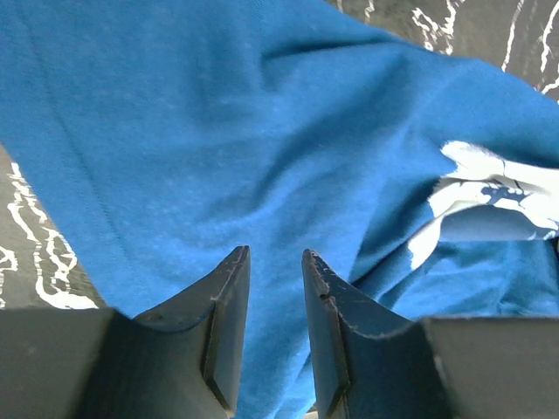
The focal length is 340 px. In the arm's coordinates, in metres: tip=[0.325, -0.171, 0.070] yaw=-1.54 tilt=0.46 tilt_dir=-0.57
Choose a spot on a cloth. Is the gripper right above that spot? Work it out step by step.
Cloth: pixel (179, 131)
Going straight down, the gripper lands at: (251, 201)
Gap right in the image: about -0.036 m
Gap up in the image: about 0.043 m
Image right, in the arm's axes = (cos(yaw), sin(yaw)) = (cos(-1.54), sin(-1.54)) = (0.031, -1.000)
Image up, in the arm's axes = (-sin(yaw), cos(yaw)) = (1.000, 0.031)
Move = gap right * image right + gap up * image up = -0.036 * (0.031, -1.000) + 0.043 * (1.000, 0.031) = (0.042, 0.037) m
Target = tip + move = (0.325, -0.171) + (0.042, 0.037) = (0.367, -0.134) m
Length of the move = sqrt(0.042^2 + 0.037^2) = 0.056 m
Lined up (within 0.02 m)? 0.056 >= 0.02, so no
